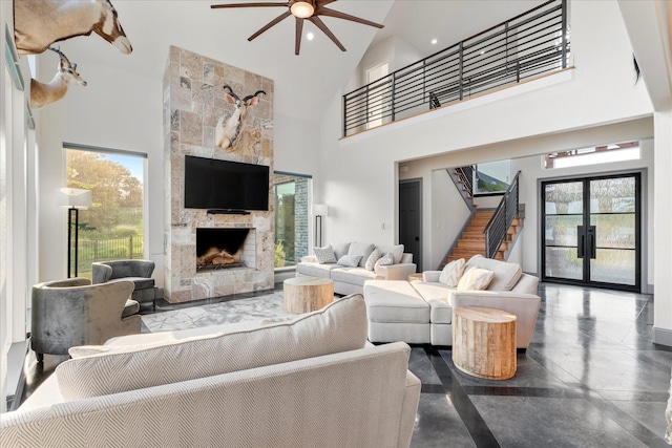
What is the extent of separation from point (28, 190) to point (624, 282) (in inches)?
369

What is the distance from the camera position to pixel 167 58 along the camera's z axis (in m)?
5.14

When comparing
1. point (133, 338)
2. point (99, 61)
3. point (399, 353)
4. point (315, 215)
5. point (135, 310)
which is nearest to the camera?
point (399, 353)

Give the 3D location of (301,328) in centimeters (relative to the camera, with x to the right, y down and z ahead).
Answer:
(-13, 40, 122)

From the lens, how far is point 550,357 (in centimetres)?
294

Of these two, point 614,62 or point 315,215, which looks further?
point 315,215

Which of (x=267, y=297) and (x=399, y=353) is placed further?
(x=267, y=297)

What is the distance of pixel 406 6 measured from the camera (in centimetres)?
674

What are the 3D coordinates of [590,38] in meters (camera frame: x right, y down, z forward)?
(3.05, -2.23, 3.80)

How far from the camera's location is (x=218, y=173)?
219 inches

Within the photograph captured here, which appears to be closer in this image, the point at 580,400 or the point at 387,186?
the point at 580,400

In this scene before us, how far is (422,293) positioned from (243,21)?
502 centimetres

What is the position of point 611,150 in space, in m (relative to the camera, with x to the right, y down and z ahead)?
(5.31, -1.42, 6.12)

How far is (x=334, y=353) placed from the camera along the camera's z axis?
122 centimetres

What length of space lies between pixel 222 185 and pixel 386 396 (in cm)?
509

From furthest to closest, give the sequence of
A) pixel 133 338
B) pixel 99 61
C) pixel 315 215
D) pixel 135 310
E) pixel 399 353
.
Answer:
pixel 315 215, pixel 99 61, pixel 135 310, pixel 133 338, pixel 399 353

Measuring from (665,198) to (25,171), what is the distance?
21.0 feet

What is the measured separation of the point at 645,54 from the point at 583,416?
2446 mm

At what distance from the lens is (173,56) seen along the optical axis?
5035 millimetres

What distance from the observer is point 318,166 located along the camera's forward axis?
7.78 metres

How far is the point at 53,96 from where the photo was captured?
319 cm

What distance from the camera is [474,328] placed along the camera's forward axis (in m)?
2.58

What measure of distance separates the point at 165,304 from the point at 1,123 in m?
3.86
